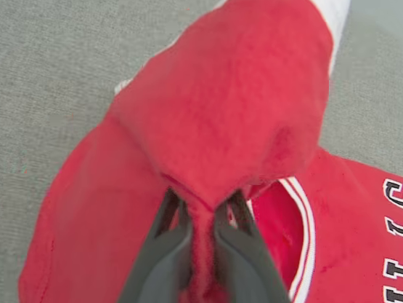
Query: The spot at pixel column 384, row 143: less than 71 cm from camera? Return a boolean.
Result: true
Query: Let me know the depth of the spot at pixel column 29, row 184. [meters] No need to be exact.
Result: 0.22
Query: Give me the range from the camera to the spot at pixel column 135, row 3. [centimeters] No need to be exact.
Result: 29
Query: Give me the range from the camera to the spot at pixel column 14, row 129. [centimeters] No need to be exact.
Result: 23
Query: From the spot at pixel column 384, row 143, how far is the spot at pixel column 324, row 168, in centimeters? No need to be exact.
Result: 10
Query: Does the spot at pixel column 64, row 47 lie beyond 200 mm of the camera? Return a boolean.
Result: true
